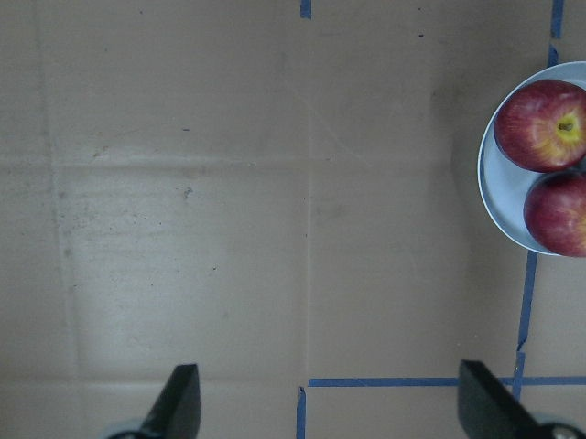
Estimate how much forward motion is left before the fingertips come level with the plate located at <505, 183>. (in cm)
26.2 centimetres

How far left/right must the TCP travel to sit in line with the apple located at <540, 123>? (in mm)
Right by 185 millimetres

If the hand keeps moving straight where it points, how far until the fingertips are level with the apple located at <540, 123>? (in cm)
19.8 centimetres

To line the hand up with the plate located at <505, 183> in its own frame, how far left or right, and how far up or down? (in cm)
Right by 19.0 centimetres and up by 6.8 centimetres

